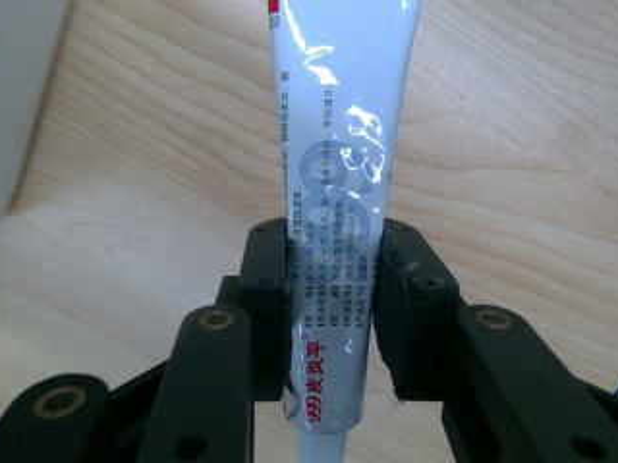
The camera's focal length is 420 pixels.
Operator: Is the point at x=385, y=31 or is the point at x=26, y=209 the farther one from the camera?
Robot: point at x=26, y=209
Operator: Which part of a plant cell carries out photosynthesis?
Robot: The chloroplast
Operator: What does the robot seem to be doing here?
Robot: It seems to be gripping a tube, perhaps to pick it up or move it.
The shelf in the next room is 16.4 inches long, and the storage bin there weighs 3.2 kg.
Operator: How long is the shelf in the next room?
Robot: 16.4 inches
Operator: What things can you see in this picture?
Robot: A tube, black gripper jaws, a wood-grain surface and a pale grey object at the edge.
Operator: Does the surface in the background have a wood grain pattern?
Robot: Yes, it has a light wood grain pattern.
